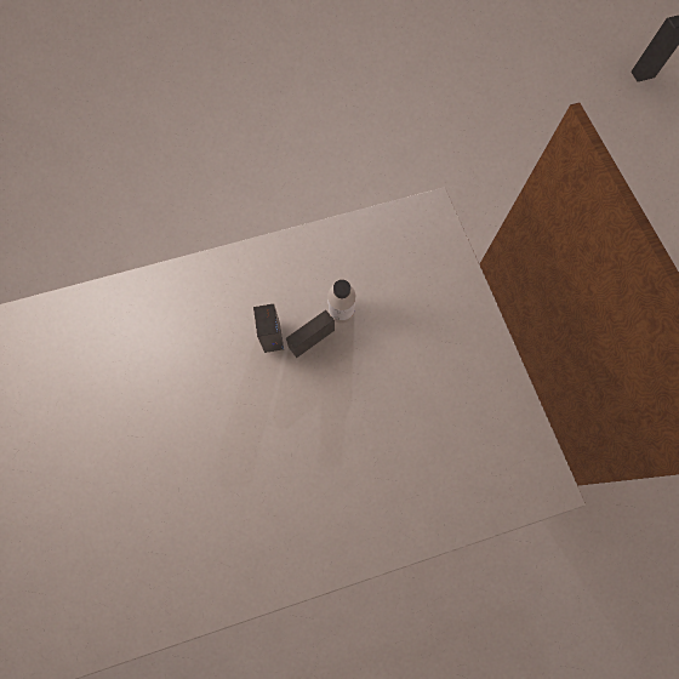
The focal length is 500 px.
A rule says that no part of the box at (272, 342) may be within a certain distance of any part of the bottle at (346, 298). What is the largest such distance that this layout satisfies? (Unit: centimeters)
9.4
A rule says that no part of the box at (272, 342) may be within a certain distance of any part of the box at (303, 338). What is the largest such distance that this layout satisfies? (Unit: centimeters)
0.9
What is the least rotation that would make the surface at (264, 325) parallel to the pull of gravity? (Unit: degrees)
90
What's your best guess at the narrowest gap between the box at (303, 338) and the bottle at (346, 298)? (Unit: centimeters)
1.0
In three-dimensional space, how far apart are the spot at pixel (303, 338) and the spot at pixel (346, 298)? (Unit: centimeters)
10.2
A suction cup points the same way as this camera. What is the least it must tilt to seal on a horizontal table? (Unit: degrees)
19
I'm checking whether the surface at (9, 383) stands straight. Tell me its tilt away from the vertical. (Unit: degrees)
90
